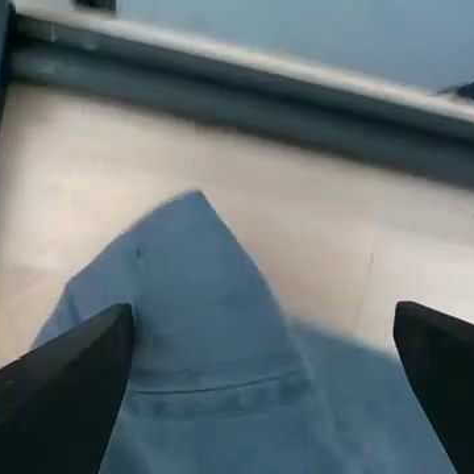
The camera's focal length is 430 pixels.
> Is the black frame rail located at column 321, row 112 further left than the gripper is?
no
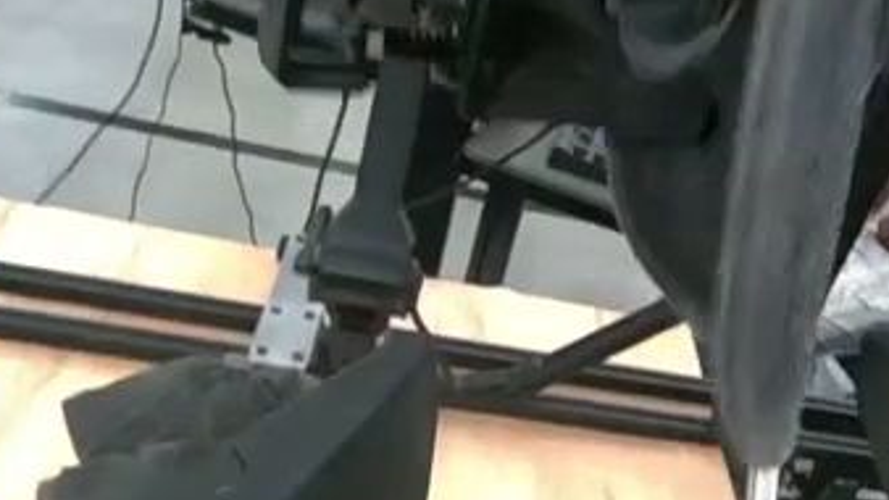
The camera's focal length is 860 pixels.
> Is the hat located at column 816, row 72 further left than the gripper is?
no
